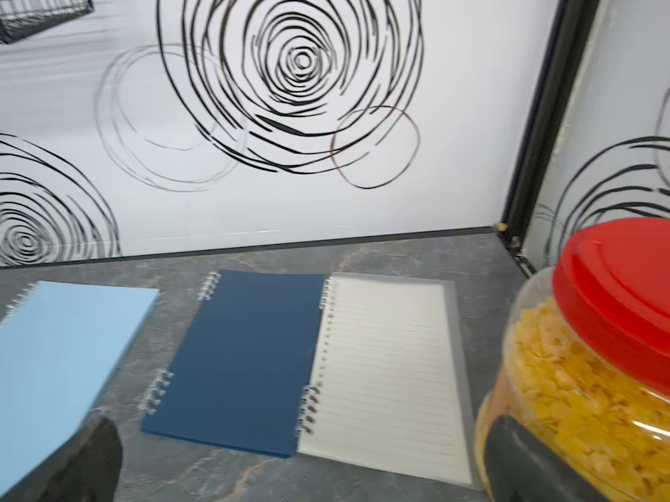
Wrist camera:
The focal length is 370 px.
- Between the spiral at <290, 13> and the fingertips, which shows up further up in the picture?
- In the picture, the spiral at <290, 13> appears further up.
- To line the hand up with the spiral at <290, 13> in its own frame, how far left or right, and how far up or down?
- The alignment correction needed for the spiral at <290, 13> in the gripper's own frame is 2.0 cm left and 9.7 cm up.
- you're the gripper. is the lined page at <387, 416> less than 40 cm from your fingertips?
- yes
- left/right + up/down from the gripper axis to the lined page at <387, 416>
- It's 7.5 cm right and 21.5 cm down in the gripper's frame.
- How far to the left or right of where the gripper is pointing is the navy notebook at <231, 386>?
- It's 7.6 cm left.
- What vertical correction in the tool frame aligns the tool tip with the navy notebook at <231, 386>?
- Go 22.4 cm down.
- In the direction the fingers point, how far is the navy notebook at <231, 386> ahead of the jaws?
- Approx. 20.9 cm.
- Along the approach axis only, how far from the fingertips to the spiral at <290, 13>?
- About 43.2 cm, forward only.
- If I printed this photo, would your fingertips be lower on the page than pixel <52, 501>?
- No.
